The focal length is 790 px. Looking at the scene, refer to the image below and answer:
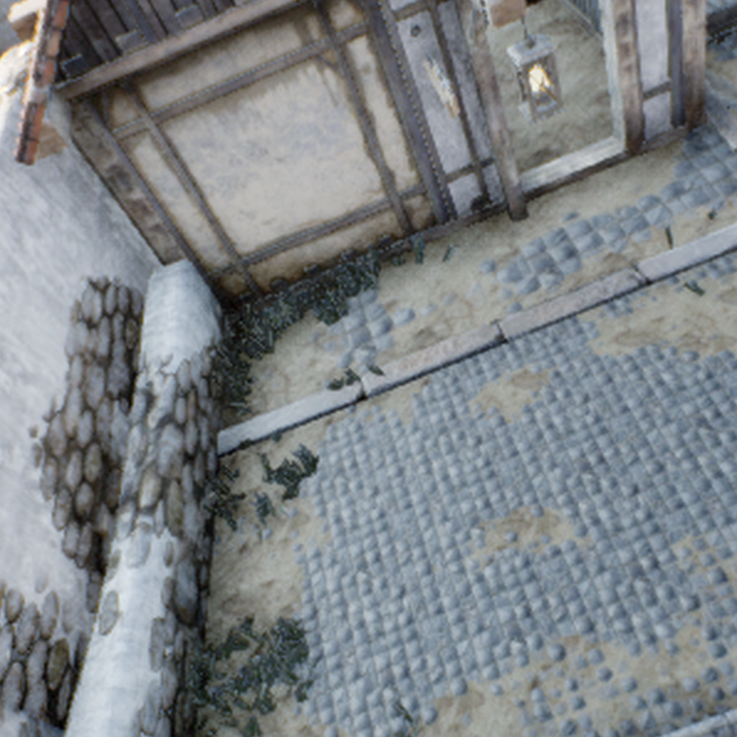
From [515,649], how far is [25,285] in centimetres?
470

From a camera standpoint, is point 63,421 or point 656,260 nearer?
point 63,421

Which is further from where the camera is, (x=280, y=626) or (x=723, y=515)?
(x=280, y=626)

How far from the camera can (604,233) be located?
795 centimetres

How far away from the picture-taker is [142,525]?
20.8 feet

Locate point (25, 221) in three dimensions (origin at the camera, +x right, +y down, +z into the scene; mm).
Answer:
(-2770, -1186, 6693)

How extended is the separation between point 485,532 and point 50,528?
3.30 meters

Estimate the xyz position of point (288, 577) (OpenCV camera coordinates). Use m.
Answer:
(-0.66, 1.77, 6.66)

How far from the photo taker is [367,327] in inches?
325

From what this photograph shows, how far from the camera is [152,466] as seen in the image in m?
6.74

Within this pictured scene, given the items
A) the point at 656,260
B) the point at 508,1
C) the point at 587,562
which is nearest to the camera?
the point at 508,1

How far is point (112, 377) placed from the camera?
728cm

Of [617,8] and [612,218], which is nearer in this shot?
[617,8]

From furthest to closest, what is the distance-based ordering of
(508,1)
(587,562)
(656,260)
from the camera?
(656,260), (587,562), (508,1)

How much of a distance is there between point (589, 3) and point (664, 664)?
8133mm

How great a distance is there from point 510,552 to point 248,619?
219cm

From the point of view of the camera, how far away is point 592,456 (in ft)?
21.0

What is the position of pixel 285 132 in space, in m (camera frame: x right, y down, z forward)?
(-0.75, -2.21, 7.60)

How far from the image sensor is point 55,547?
19.4ft

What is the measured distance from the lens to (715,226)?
7511 millimetres

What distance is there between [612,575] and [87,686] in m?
3.80

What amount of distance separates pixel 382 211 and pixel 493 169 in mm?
1249

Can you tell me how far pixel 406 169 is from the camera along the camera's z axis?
813cm
